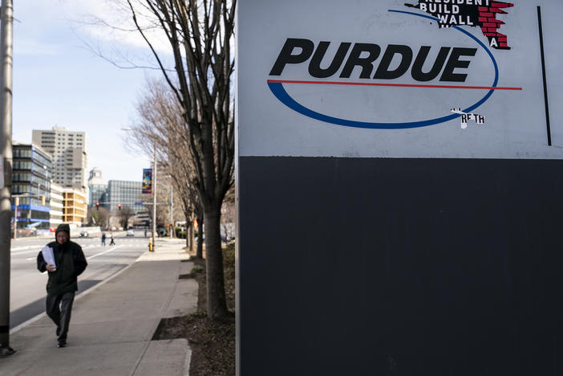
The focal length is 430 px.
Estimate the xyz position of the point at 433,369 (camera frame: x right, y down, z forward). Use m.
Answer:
(1.05, 1.25, 2.94)

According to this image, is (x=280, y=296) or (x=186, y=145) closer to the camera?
(x=280, y=296)

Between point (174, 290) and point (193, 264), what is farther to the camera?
point (193, 264)

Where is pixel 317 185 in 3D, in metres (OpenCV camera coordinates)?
(0.25, -0.01, 2.93)

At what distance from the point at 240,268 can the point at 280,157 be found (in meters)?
0.79

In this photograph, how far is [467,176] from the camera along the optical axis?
309 centimetres

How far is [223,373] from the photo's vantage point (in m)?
5.05

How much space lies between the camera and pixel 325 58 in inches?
119

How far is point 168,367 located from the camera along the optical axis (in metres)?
5.26

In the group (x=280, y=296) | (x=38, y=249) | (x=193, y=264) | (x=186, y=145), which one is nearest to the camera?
(x=280, y=296)

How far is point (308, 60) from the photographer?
301 centimetres

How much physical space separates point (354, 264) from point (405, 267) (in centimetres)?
36

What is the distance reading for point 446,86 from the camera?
3.14m

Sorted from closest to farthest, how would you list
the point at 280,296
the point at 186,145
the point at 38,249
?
the point at 280,296 < the point at 186,145 < the point at 38,249

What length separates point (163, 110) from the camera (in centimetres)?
1527

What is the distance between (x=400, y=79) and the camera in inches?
122

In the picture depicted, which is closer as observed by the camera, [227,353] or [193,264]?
[227,353]

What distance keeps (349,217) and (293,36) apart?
1329 mm

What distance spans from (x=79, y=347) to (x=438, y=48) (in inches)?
241

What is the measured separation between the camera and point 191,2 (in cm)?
691

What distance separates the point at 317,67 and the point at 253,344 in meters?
1.92

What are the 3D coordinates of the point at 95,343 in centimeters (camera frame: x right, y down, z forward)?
(-280, 234, 643)

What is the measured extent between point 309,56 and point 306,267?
1468mm
